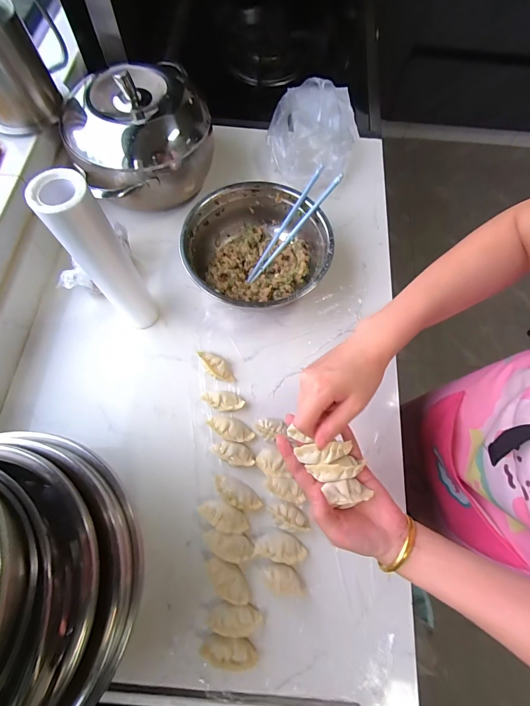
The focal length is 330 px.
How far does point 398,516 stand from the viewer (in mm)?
344

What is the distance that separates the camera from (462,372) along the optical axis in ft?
4.744

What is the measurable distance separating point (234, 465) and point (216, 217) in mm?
404

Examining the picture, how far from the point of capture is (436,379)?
1480 mm

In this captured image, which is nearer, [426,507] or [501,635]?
[501,635]

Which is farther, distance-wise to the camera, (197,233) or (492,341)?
(492,341)

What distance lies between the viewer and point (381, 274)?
585mm

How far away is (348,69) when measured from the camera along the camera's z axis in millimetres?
1643

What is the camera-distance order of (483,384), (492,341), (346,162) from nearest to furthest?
(483,384) → (346,162) → (492,341)

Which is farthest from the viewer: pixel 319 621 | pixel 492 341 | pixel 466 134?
pixel 466 134

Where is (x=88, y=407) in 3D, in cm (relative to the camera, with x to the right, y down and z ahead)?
(-26.3, 8.1, 49.0)

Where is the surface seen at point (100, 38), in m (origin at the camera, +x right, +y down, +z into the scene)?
(-0.294, -0.560, 0.587)

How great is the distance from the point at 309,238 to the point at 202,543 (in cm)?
50.0

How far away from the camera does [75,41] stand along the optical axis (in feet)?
1.934

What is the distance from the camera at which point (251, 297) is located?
0.535m

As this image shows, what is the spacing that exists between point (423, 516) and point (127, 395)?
2.083ft

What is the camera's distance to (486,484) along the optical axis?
472 millimetres

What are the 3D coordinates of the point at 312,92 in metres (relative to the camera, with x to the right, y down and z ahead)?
(0.096, -0.528, 0.668)

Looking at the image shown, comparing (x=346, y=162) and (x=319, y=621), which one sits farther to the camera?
(x=346, y=162)

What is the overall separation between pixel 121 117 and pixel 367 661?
808 millimetres

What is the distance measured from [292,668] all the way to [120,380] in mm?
436

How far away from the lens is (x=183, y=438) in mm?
488

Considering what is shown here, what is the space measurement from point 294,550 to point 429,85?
213.9 centimetres
